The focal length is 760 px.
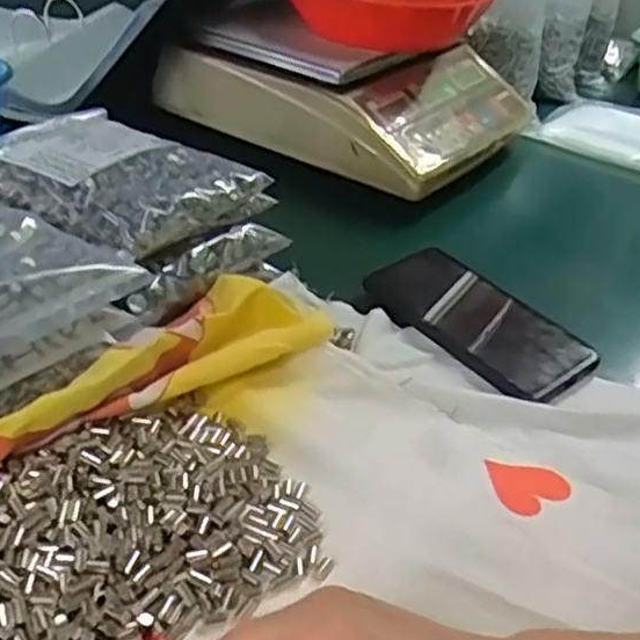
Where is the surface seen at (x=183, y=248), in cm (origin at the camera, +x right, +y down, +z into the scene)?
(-8.8, -4.6, 49.1)

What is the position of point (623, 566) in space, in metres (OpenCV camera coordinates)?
(0.152, 0.123, 0.375)

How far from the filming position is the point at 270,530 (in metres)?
0.38

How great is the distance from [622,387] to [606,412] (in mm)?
42

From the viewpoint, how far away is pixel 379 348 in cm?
51.3

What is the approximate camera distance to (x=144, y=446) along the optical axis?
1.342 ft

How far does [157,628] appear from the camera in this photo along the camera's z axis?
1.071 feet

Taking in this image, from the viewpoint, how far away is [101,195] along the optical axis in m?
0.46

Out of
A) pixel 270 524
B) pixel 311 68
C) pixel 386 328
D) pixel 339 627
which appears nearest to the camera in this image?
pixel 339 627

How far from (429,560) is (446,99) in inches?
20.11

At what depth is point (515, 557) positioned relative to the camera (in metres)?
0.37

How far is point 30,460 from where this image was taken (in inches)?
15.15

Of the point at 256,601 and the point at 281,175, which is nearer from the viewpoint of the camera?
the point at 256,601

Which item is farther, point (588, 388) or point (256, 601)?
point (588, 388)

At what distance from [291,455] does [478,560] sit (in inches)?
4.49

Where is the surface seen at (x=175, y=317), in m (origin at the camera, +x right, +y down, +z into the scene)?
(-0.091, -0.002, 0.477)

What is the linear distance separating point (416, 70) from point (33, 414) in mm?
526

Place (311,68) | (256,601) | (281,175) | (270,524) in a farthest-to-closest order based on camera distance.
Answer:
(281,175) > (311,68) > (270,524) > (256,601)

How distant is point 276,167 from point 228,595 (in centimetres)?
49.3

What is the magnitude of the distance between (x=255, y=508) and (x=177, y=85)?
50.9 cm

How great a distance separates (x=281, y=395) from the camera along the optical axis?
1.495 feet

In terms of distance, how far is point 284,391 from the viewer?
46.0 centimetres

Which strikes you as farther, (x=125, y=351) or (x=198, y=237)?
(x=198, y=237)
